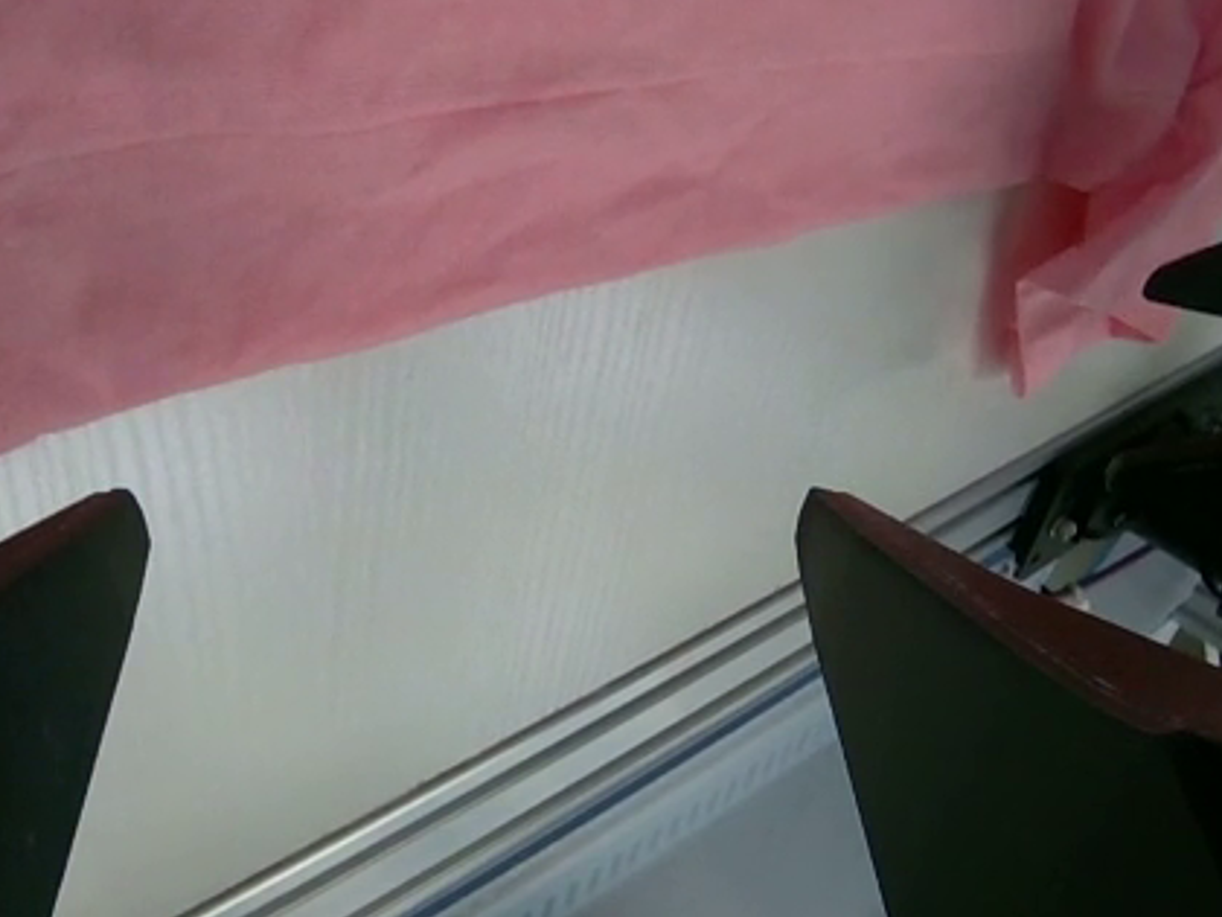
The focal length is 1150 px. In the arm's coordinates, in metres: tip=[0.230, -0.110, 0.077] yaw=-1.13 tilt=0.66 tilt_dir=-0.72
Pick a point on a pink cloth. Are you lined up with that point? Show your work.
Pink cloth: at (228, 21)
Where the gripper would land if lowered vertically: (233, 288)
Error right in the image ≈ 0.006 m
Error up in the image ≈ 0.045 m
Image right, in the arm's axes = (cos(yaw), sin(yaw)) = (cos(-1.13), sin(-1.13)) = (0.427, -0.904)
Image up, in the arm's axes = (-sin(yaw), cos(yaw)) = (0.904, 0.427)
Move = error right × image right + error up × image up = 0.006 × (0.427, -0.904) + 0.045 × (0.904, 0.427) = (0.043, 0.014) m
Goal = tip + move = (0.230, -0.110) + (0.043, 0.014) = (0.273, -0.096) m
Distance to move = √(0.043² + 0.014²) = 0.045 m
Lined up (within 0.02 m)? 0.045 ≥ 0.02, so no
